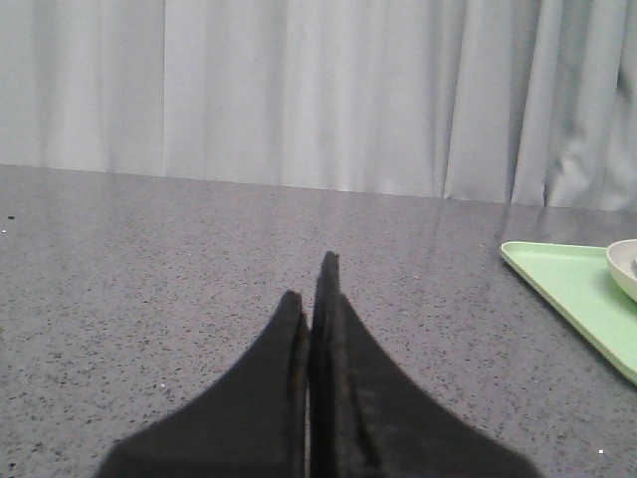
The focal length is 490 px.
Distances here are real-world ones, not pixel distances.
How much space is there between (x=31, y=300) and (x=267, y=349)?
0.337 metres

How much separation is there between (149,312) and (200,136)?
43.3cm

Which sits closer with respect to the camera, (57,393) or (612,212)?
(57,393)

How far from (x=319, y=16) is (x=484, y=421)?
1.940 ft

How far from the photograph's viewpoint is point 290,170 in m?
0.758

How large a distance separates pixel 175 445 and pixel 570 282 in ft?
1.595

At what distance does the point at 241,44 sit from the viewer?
70.2 cm

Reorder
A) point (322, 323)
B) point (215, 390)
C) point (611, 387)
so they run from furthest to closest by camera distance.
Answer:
1. point (611, 387)
2. point (322, 323)
3. point (215, 390)

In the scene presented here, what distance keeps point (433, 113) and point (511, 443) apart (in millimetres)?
563

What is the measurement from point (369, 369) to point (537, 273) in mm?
456

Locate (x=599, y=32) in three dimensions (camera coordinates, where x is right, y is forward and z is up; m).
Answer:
(0.405, 0.711, 0.267)

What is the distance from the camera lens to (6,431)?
0.231 metres

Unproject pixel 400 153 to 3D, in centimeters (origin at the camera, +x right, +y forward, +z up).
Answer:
(12.6, 75.5, 9.8)

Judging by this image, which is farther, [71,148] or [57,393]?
[71,148]

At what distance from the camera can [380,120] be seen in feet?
2.427

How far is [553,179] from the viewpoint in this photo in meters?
0.782

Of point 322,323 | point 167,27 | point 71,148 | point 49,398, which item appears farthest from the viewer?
point 71,148

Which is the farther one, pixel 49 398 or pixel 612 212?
pixel 612 212

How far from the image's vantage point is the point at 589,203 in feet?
2.564

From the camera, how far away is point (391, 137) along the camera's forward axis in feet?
2.453

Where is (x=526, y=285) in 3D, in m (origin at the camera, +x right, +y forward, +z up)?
(0.192, 0.456, -0.063)

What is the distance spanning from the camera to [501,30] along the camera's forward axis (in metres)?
0.706

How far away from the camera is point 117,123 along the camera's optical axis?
0.729m
